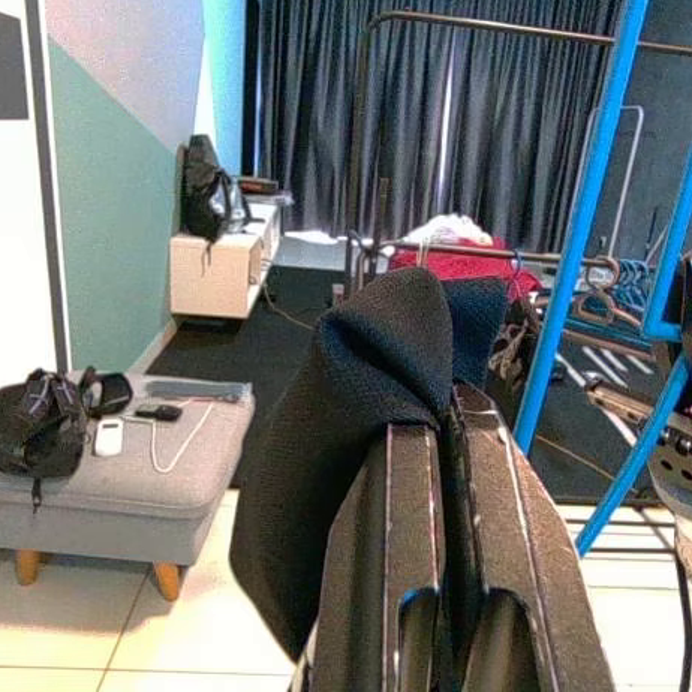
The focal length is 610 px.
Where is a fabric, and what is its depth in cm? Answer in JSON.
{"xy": [388, 354], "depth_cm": 9.8}
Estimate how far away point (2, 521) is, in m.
1.062
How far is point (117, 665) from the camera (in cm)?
104.2
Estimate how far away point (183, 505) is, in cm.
109.1
